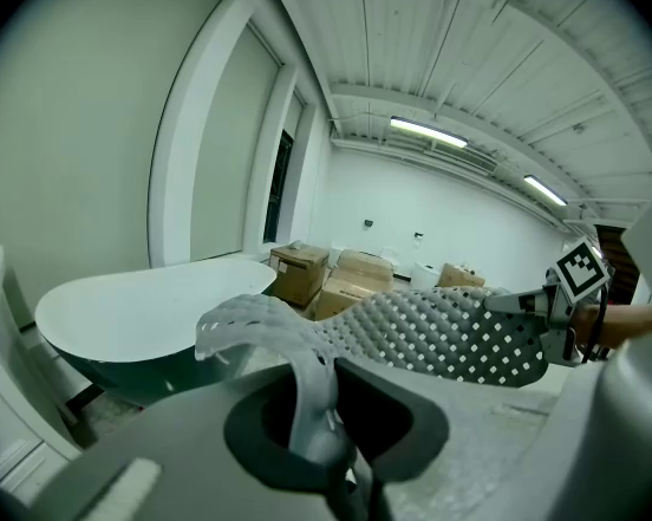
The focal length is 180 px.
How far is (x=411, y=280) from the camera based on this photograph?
332.6cm

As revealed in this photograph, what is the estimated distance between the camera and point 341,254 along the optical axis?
5.532 feet

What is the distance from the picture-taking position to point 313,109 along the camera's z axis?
2.09 meters

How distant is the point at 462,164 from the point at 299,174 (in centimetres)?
279.7

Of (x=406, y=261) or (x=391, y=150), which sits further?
(x=406, y=261)

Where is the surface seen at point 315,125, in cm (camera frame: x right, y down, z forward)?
(-14.0, -194.7, 225.8)

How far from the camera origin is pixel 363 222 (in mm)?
3518

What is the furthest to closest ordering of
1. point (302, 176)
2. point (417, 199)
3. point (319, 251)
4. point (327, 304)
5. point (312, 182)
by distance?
point (417, 199) → point (312, 182) → point (302, 176) → point (319, 251) → point (327, 304)

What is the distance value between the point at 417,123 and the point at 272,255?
2467 mm

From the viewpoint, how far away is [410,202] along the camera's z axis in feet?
10.71

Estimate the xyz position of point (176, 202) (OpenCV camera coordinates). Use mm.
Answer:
(-853, -345, 830)

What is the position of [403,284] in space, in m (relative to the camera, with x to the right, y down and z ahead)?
(1.507, 0.451, 3.301)

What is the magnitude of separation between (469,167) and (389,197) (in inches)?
62.82

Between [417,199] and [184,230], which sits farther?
[417,199]

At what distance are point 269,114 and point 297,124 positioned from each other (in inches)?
31.35

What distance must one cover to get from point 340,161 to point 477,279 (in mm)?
3394

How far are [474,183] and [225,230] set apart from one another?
4336 millimetres

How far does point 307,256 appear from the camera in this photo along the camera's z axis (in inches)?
68.05

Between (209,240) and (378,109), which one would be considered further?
(378,109)

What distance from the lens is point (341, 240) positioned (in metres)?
3.66

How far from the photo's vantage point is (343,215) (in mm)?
3554

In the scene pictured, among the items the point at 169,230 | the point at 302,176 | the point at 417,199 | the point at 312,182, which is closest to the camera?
the point at 169,230

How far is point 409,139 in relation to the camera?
2730 mm
